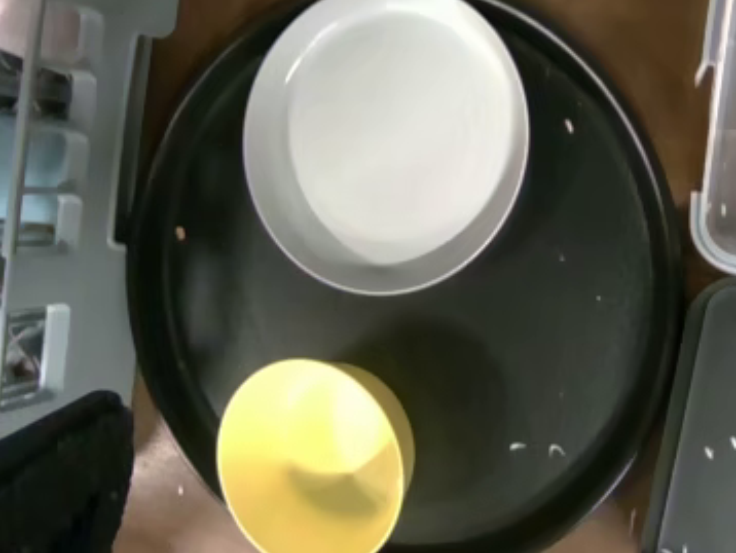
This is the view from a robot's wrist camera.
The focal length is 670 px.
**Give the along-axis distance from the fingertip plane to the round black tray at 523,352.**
23.8 centimetres

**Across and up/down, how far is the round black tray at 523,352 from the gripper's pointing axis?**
Right 4.3 centimetres, down 17.5 centimetres

